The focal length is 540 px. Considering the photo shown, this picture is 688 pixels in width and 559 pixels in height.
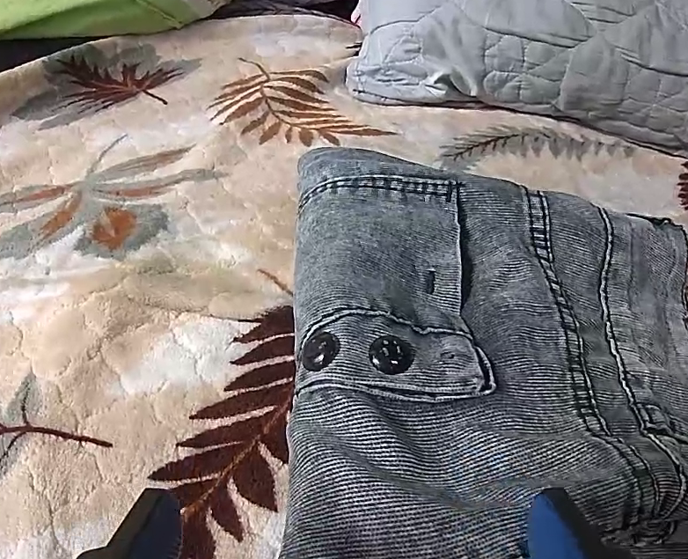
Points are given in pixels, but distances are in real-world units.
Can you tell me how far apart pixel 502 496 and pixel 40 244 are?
0.931 feet

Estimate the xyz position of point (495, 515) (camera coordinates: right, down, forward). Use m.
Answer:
(0.044, 0.067, 0.140)

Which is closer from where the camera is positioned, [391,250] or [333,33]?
[391,250]

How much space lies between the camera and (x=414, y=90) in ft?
1.570

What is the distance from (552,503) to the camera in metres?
0.102

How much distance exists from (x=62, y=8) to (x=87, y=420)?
1.340ft

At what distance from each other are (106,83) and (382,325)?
0.411m

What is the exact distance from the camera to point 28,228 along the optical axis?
29.8 centimetres

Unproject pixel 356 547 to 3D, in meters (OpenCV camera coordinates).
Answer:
(0.003, 0.074, 0.137)

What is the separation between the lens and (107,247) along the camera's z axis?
0.936 feet

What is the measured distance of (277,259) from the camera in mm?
296

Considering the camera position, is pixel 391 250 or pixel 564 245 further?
pixel 564 245

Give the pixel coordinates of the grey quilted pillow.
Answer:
(599, 28)

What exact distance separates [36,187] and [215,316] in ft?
0.633

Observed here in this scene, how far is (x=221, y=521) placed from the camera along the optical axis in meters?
0.183

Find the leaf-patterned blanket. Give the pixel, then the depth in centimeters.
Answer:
(2, 320), 23.7 centimeters

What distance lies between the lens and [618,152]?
456 millimetres

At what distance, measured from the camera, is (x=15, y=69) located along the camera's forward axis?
0.394m

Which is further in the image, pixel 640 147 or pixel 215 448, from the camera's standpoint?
pixel 640 147
